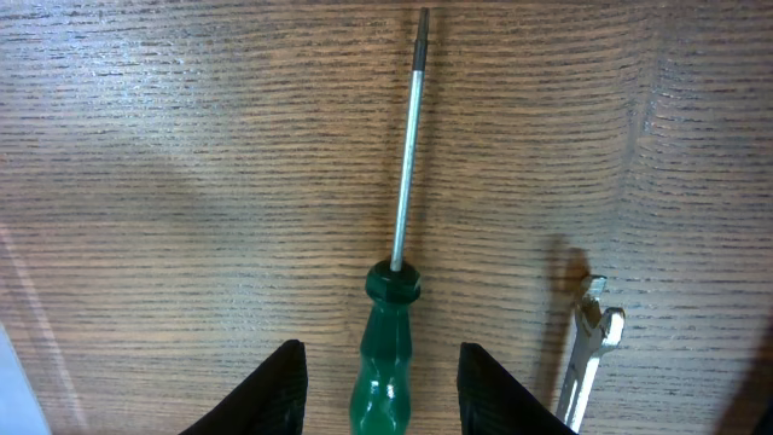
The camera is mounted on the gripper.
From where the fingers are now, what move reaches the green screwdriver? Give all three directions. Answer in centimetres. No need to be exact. Left 0 centimetres, down 3 centimetres, forward 1 centimetre
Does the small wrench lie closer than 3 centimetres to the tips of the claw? No
